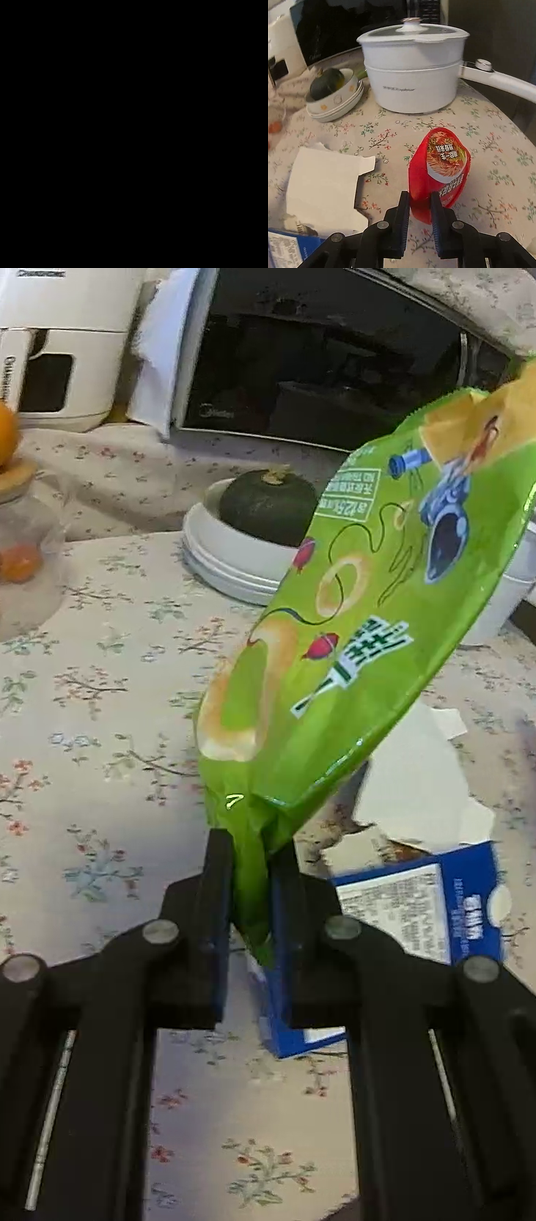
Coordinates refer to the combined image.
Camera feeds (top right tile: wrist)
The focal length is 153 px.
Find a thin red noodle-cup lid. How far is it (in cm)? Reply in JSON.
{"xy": [441, 166], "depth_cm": 12.5}
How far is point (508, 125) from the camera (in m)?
0.309
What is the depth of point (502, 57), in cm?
36.7
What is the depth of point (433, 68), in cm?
23.0
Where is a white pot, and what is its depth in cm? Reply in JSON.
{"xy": [414, 82], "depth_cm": 25.0}
